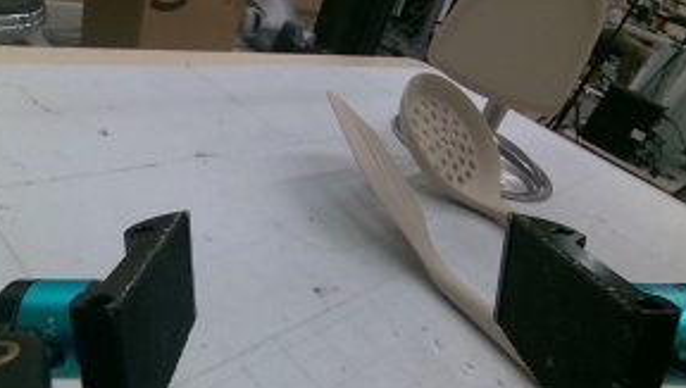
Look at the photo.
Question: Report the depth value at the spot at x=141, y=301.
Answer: About 7.3 cm.

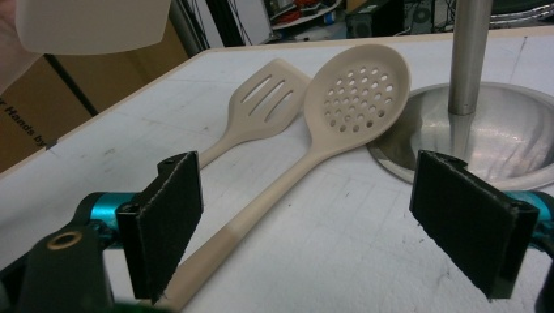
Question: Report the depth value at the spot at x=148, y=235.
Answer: About 6.7 cm.

